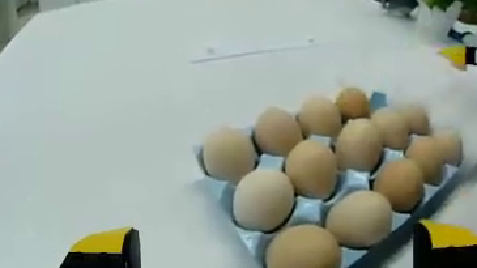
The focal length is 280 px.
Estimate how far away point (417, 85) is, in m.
0.429
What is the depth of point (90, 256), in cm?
7.1
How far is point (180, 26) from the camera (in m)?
0.551
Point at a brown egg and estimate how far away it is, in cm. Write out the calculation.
Position in the image: (311, 161)
Endpoints: (285, 169), (336, 169)
Size in the image = 336 − 285 = 51 px
Physical size ≈ 3.8 cm
Depth = focal length × physical size ÷ size in the image = 280 × 3.8 ÷ 51 = 20.9 cm
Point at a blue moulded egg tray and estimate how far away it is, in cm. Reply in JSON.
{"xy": [309, 212], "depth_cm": 17.3}
